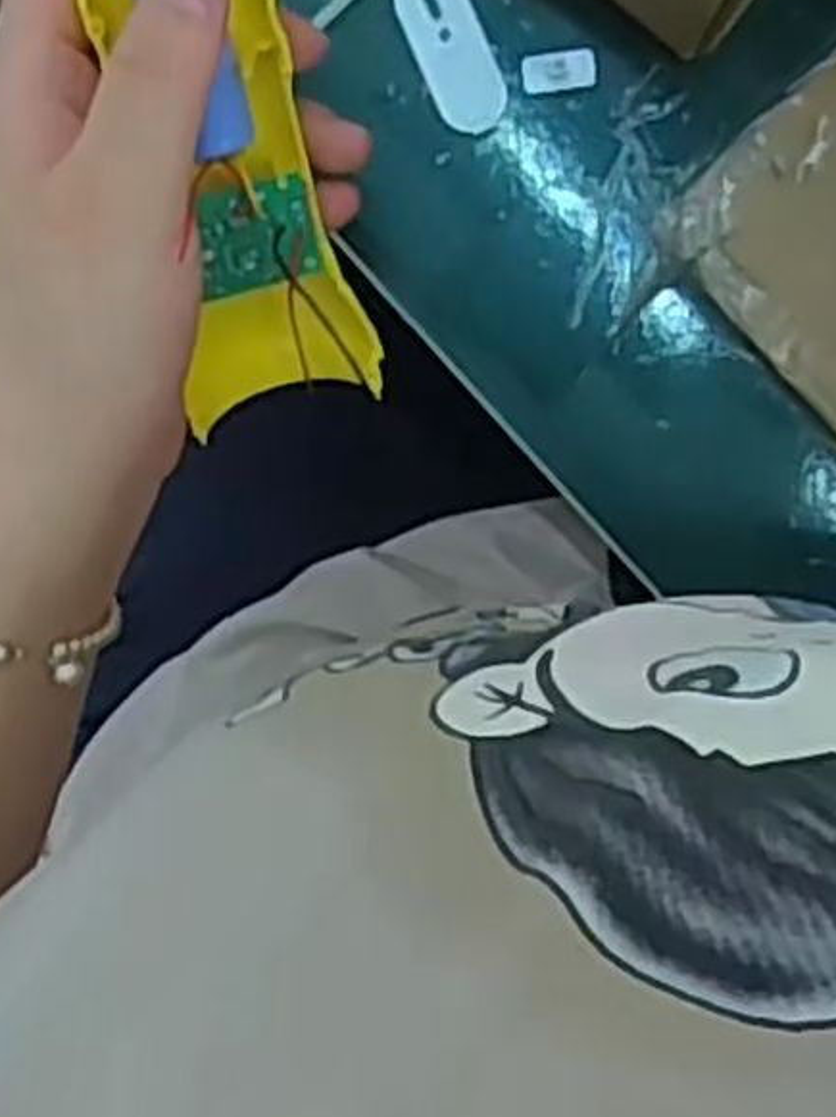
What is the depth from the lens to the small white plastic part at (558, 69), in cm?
40.0
